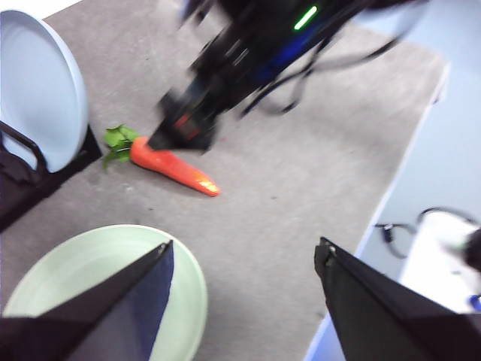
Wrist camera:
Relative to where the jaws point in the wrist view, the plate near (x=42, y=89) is 3 cm up.
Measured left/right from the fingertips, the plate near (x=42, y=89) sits 26 cm to the left.
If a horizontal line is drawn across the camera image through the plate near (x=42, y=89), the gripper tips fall below it.
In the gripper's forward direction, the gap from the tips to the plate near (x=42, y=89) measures 35 cm.
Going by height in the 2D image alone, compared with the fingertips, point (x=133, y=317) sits lower.
